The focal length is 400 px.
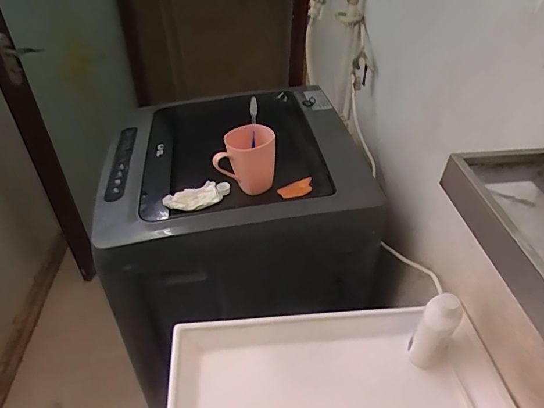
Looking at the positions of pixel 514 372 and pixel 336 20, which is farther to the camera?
pixel 336 20

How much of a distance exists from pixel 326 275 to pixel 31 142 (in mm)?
883

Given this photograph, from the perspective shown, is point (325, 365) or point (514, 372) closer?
point (514, 372)

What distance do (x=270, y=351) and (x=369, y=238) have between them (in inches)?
12.08

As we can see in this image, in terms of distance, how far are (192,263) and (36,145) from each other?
2.217 ft

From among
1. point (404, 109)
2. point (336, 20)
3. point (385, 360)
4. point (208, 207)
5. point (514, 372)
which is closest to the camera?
point (514, 372)

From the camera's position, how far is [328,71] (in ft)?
4.537

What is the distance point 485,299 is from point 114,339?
138.3 centimetres

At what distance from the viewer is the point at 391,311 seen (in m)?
0.654

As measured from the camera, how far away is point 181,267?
739mm

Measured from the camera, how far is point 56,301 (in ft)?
5.698

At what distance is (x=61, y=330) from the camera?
161.6 cm

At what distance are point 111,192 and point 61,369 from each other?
105.8cm

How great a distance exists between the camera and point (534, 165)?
461mm

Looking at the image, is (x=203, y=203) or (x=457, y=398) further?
(x=203, y=203)

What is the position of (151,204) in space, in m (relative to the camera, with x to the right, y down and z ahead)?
(-0.231, 0.002, 0.771)

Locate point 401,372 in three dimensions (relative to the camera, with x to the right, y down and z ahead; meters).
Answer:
(0.194, 0.253, 0.602)

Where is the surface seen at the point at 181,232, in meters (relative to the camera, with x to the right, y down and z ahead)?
(-0.159, 0.051, 0.707)

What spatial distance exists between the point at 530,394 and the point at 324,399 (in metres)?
0.269

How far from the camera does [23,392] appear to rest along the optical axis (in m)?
1.425

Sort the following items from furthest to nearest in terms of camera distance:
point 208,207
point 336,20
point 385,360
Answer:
point 336,20 > point 208,207 > point 385,360

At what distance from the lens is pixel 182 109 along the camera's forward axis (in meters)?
1.136

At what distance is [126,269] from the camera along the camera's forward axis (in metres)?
0.710
